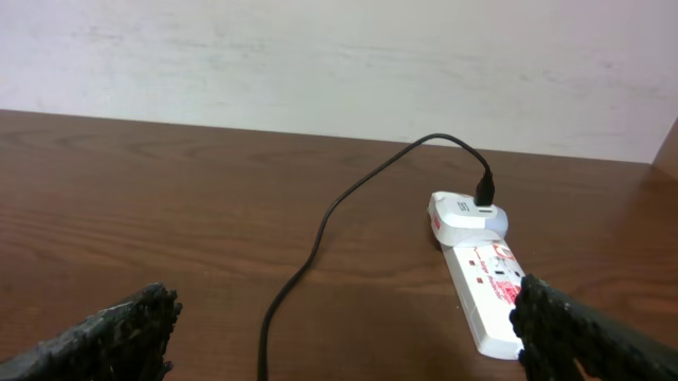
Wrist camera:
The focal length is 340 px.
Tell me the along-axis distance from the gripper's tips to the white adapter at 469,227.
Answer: Approx. 0.209 m.
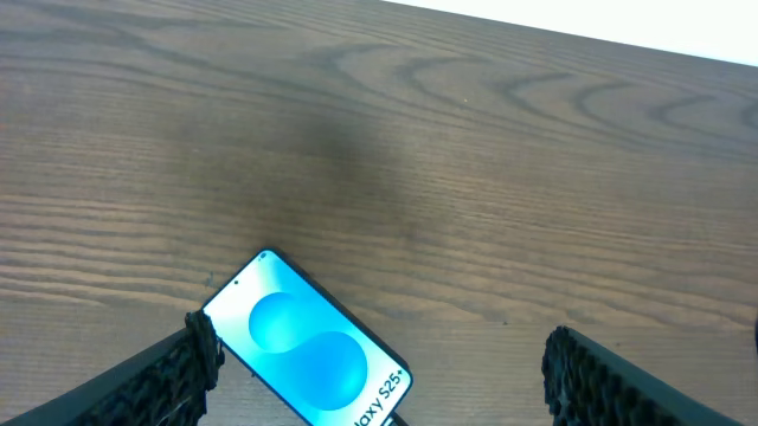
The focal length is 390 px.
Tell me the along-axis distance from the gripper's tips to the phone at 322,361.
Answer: Approx. 0.137 m.
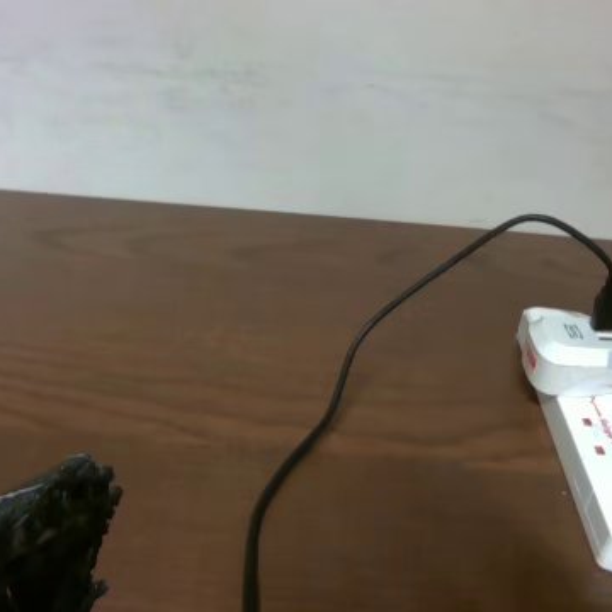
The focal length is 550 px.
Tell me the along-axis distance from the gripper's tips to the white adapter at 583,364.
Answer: Approx. 0.209 m.
